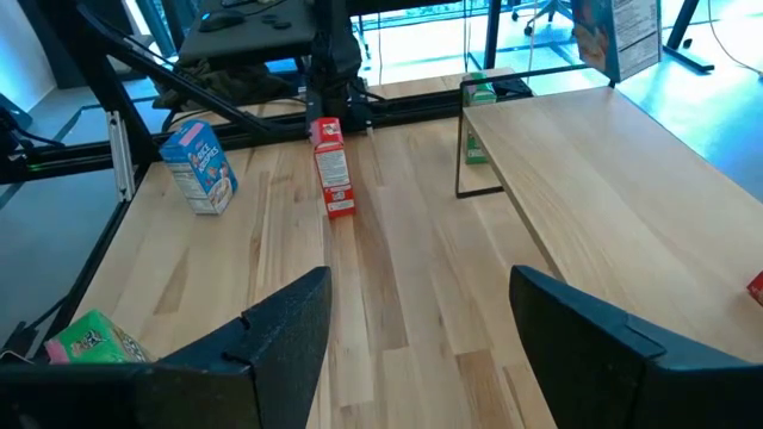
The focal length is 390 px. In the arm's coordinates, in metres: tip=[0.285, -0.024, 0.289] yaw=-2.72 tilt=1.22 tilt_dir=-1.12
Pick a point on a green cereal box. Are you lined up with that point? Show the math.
Green cereal box: at (91, 343)
Going straight down, the gripper lands: below the image
Gap right in the image ~ -0.265 m
Gap up in the image ~ 0.095 m
Image right, in the arm's axes = (cos(yaw), sin(yaw)) = (cos(-2.72), sin(-2.72)) = (-0.912, -0.409)
Image up, in the arm's axes = (-sin(yaw), cos(yaw)) = (0.409, -0.912)
Move = gap right * image right + gap up * image up = -0.265 * (-0.912, -0.409) + 0.095 * (0.409, -0.912) = (0.281, 0.022) m
New position = tip + move = (0.285, -0.024) + (0.281, 0.022) = (0.566, -0.002) m
Distance to move = sqrt(0.281**2 + 0.022**2) = 0.282 m
Lined up (within 0.02 m)? 0.282 >= 0.02, so no
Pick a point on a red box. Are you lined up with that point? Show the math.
Red box: at (327, 138)
Going straight down, the gripper lands: below the image
Gap right in the image ~ -0.103 m
Gap up in the image ~ 0.373 m
Image right, in the arm's axes = (cos(yaw), sin(yaw)) = (cos(-2.72), sin(-2.72)) = (-0.912, -0.409)
Image up, in the arm's axes = (-sin(yaw), cos(yaw)) = (0.409, -0.912)
Move = gap right * image right + gap up * image up = -0.103 * (-0.912, -0.409) + 0.373 * (0.409, -0.912) = (0.246, -0.298) m
New position = tip + move = (0.285, -0.024) + (0.246, -0.298) = (0.531, -0.322) m
Distance to move = sqrt(0.246**2 + (-0.298)**2) = 0.386 m
Lined up (within 0.02 m)? 0.386 >= 0.02, so no
